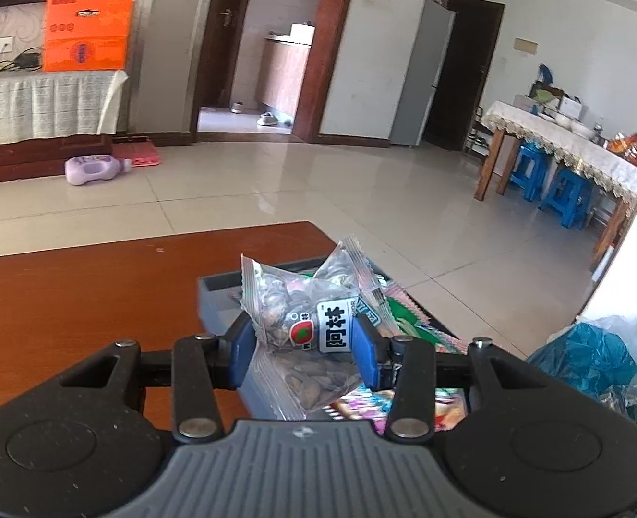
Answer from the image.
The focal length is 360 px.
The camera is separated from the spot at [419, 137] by three hundred forty-one centimetres.
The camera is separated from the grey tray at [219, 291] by twenty-nine centimetres.
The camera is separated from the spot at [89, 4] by ninety-seven centimetres.
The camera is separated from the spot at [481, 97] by three hundred seventy-four centimetres.
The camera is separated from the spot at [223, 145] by two hundred nineteen centimetres.
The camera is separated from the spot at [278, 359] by fourteen centimetres.
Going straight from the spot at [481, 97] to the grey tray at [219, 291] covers four hundred fifty-two centimetres.
